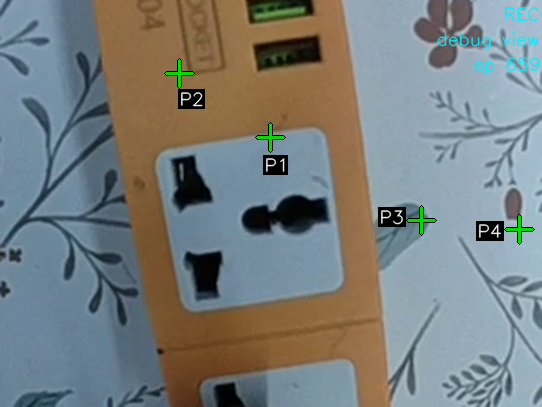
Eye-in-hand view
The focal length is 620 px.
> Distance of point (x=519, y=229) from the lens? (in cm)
15.9 centimeters
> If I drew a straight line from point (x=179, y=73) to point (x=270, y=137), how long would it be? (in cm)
2.2 centimeters
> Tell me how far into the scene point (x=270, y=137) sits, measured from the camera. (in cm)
12.0 centimeters
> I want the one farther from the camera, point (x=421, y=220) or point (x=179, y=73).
Point (x=421, y=220)
